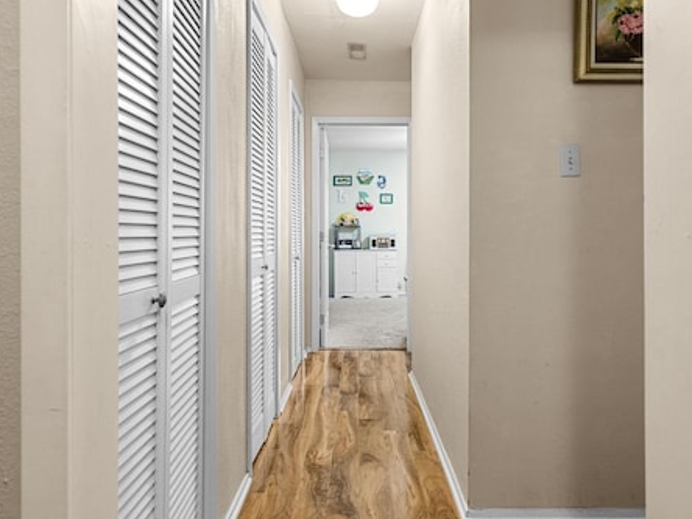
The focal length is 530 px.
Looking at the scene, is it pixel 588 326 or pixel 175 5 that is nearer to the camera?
pixel 175 5

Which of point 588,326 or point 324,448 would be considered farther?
point 324,448

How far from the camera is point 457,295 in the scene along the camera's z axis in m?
2.24

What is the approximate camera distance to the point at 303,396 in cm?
363

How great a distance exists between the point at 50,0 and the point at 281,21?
9.95 ft

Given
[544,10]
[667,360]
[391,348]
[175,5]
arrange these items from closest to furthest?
[667,360] → [175,5] → [544,10] → [391,348]

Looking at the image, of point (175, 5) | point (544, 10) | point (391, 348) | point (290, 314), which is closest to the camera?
point (175, 5)

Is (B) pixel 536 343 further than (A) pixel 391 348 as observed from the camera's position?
No

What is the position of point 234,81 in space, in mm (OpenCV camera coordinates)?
(-437, -701, 2100)

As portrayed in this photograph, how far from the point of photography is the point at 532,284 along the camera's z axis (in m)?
1.99

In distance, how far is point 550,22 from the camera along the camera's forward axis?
6.42 feet

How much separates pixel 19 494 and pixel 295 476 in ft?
6.29

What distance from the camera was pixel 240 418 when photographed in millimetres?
2222

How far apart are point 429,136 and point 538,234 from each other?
1.35m

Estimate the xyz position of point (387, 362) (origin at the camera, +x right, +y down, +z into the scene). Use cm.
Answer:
(36, 89, 462)

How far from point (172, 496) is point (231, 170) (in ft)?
3.75

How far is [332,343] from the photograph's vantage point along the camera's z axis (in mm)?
5404

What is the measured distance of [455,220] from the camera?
2283 millimetres

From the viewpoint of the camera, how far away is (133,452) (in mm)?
1187

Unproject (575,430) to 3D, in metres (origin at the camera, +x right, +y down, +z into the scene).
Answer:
(0.88, 0.65, 2.00)

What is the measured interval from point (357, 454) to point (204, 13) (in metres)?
2.06

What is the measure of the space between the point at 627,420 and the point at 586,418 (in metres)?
0.16

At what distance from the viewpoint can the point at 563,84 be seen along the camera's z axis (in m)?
1.96
